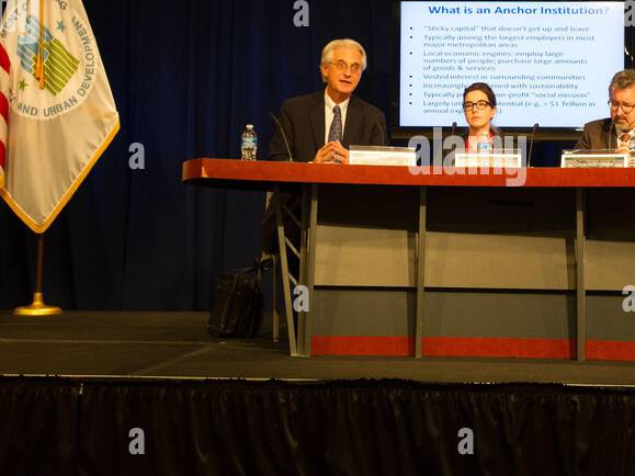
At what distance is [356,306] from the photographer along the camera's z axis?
12.0ft

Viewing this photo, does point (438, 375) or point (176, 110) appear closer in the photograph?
point (438, 375)

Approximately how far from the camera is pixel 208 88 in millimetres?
6885

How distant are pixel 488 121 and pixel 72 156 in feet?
8.80

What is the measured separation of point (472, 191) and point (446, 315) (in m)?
0.46

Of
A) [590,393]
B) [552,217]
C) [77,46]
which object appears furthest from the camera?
[77,46]

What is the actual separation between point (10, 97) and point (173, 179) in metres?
1.20

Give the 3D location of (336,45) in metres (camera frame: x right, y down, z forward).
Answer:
(0.09, -0.89, 4.59)

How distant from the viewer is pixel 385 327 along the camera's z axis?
3636 mm

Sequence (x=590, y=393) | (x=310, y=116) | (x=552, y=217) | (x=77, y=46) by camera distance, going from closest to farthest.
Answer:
(x=590, y=393) → (x=552, y=217) → (x=310, y=116) → (x=77, y=46)

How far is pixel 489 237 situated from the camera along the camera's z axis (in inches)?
139

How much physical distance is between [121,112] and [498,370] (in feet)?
14.6

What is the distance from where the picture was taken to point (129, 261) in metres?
6.89

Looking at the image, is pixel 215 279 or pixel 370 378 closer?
pixel 370 378

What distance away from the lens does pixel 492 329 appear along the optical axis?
3.55 metres

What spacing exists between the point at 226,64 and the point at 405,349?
378 cm

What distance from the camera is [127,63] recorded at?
23.0 ft

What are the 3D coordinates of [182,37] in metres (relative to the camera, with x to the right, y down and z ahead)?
(-0.91, -1.38, 6.97)

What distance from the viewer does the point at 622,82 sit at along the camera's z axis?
4.04 metres

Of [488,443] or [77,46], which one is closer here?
[488,443]

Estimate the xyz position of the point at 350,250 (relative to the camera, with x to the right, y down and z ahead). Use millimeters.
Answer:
(123, 46, 3628)

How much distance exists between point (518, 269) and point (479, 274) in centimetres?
14

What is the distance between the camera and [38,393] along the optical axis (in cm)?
308
